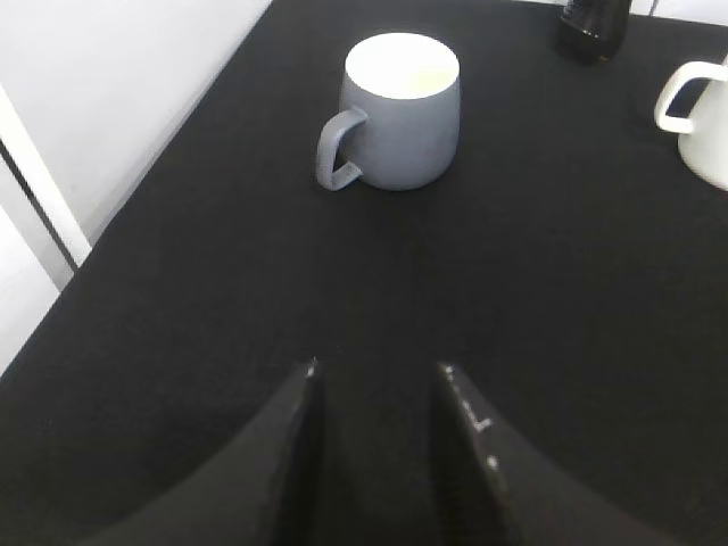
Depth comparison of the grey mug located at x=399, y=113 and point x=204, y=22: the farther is point x=204, y=22.
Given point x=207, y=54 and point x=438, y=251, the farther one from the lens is point x=207, y=54.
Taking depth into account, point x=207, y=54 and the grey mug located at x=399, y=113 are 24 cm apart.
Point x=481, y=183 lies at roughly 40 cm from the camera.
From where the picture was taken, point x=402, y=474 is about 27 cm away.
